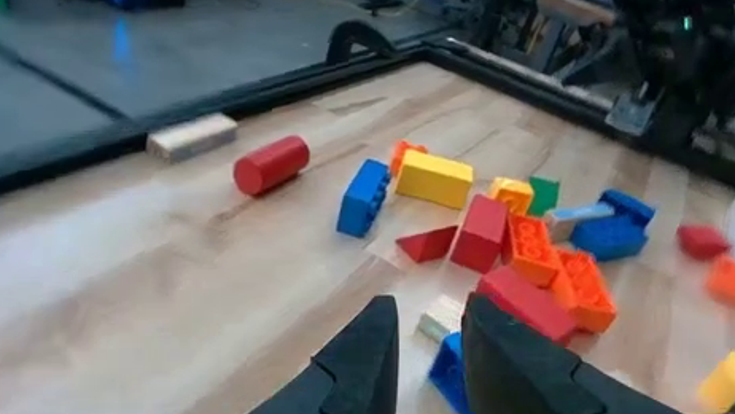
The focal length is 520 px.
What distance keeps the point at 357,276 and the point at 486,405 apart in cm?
26.3

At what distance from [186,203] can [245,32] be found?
3.52 m

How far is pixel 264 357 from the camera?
0.895 feet

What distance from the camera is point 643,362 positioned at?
334mm

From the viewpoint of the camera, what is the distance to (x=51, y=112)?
2.16 metres

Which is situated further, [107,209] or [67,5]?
[67,5]

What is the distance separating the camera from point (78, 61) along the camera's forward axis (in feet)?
8.66

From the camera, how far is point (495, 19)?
4549mm

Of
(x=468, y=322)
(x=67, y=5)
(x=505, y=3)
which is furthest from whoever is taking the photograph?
(x=505, y=3)

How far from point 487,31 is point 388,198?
14.863 feet

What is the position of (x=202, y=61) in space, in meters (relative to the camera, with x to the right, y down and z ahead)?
(-0.946, -0.834, 3.019)

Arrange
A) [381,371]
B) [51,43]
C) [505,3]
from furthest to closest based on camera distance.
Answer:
[505,3], [51,43], [381,371]

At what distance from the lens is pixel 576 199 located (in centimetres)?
51.8

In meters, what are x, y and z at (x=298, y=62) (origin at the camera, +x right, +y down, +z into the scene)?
(-0.440, -0.915, 3.345)

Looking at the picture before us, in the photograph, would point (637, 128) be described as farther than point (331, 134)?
Yes

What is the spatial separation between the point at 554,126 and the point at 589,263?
354 mm

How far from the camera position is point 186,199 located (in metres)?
0.37

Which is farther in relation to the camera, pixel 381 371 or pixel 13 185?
pixel 13 185

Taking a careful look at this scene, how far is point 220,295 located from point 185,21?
3627 mm

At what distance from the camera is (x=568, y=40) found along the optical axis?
6.748ft

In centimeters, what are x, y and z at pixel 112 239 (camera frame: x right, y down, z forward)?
(-15.9, 2.1, 32.3)

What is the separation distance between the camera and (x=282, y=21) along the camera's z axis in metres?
4.02

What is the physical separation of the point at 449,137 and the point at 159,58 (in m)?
2.73
